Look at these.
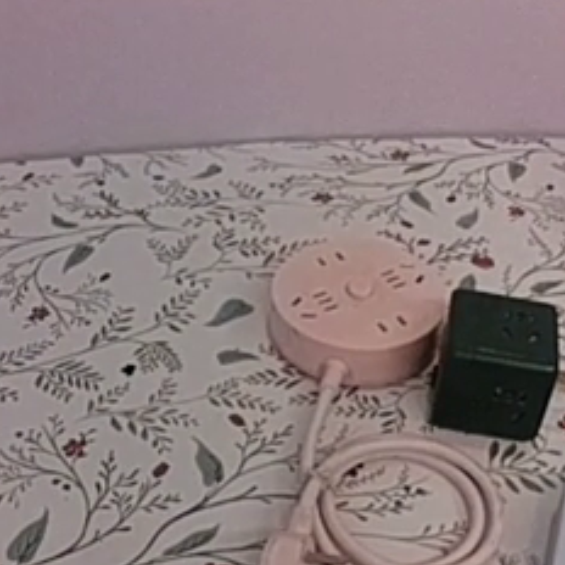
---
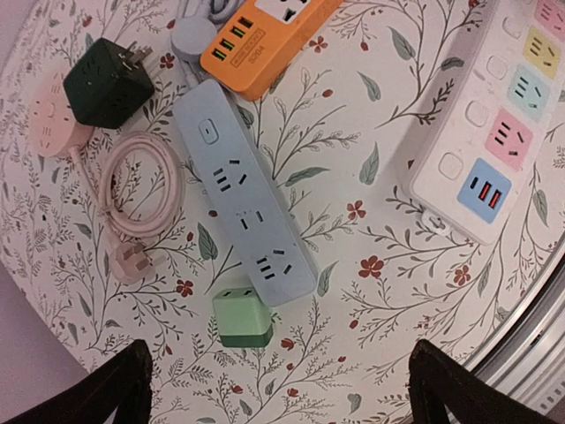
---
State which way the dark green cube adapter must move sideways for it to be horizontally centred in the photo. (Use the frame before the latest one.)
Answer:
left
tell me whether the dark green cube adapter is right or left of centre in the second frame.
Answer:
left
